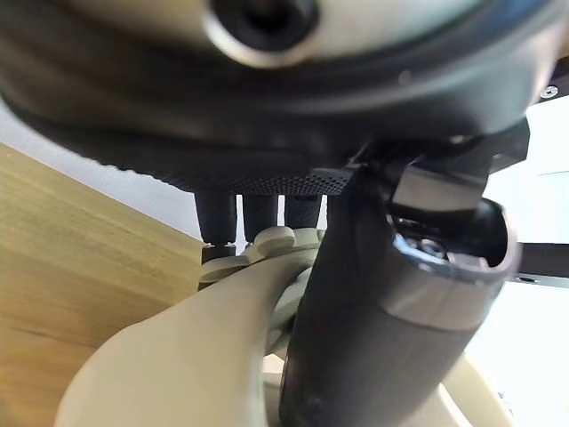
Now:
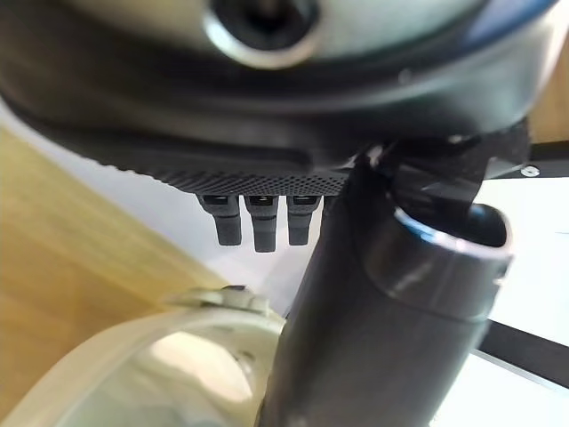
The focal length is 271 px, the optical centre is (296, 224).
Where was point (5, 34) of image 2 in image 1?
on the gripper
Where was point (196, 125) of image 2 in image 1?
on the gripper
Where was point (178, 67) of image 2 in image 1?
on the gripper
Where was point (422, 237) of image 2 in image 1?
moved
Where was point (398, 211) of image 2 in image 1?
moved
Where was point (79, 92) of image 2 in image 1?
on the gripper
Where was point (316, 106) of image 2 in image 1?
on the gripper
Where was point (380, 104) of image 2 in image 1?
on the gripper
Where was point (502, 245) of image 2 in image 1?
on the gripper
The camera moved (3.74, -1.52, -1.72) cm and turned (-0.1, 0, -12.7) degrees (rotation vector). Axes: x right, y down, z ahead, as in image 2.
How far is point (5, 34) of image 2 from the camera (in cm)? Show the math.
Match in image 1: it moves with the camera, so can't triangulate
Estimated depth ≈ 4.1 cm
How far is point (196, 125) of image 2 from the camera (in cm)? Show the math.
Match in image 1: it moves with the camera, so can't triangulate
Estimated depth ≈ 5.6 cm
